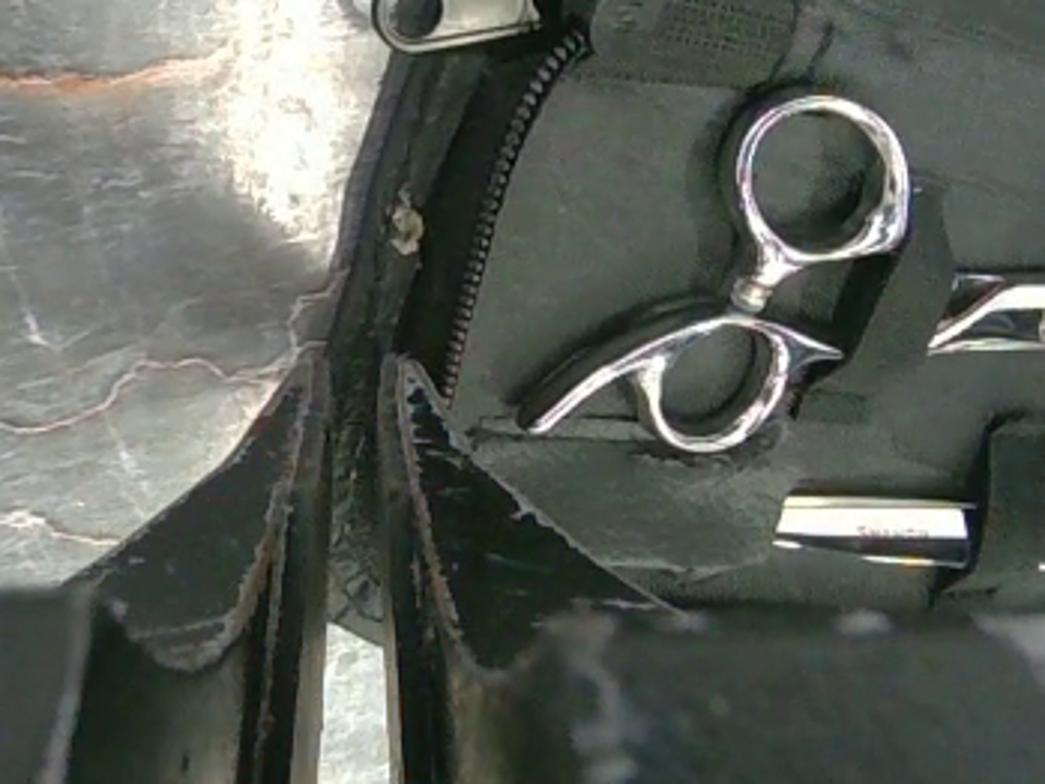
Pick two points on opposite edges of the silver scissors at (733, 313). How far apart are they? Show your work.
Physical size ~ 5.4 cm
Endpoints: (648, 423), (885, 122)
Size in the image = sqrt((885 - 648)**2 + (423 - 122)**2) = 383 px
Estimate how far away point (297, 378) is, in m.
0.143
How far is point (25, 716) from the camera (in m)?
0.040
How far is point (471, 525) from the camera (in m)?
0.094
